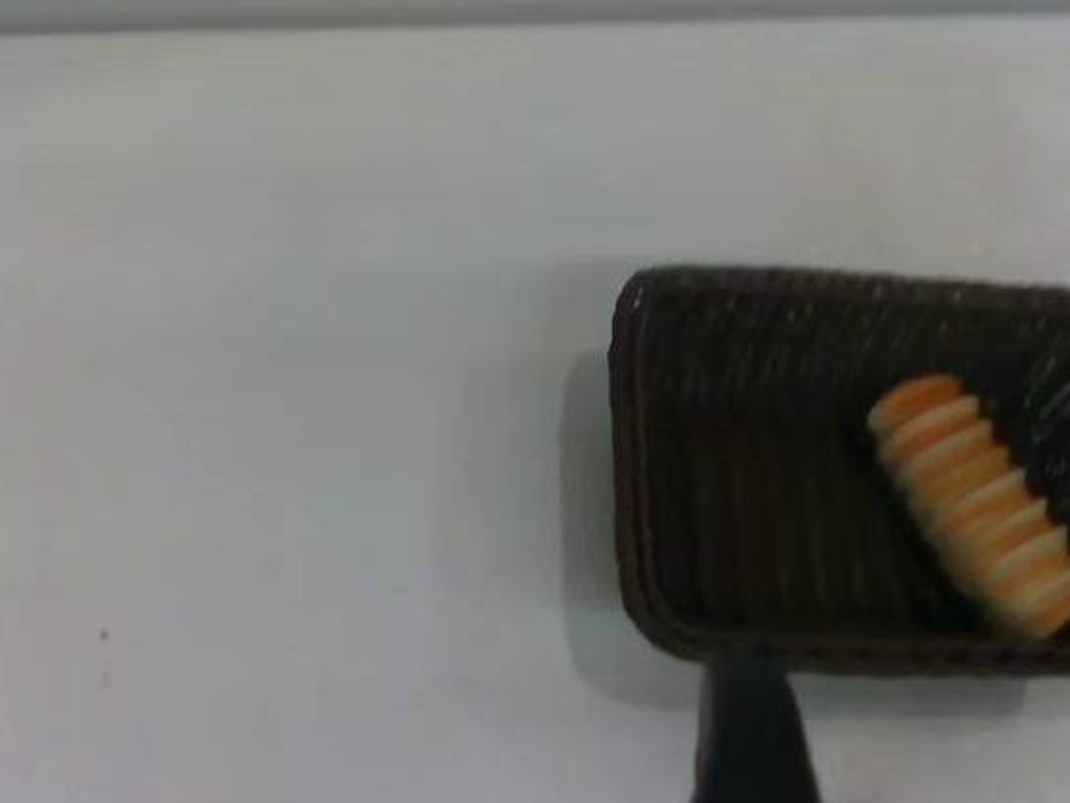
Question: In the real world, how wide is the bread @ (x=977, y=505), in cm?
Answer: 5.7 centimetres

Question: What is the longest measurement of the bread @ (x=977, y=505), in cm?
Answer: 14.5 centimetres

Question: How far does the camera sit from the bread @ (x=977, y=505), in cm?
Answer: 60.1 centimetres

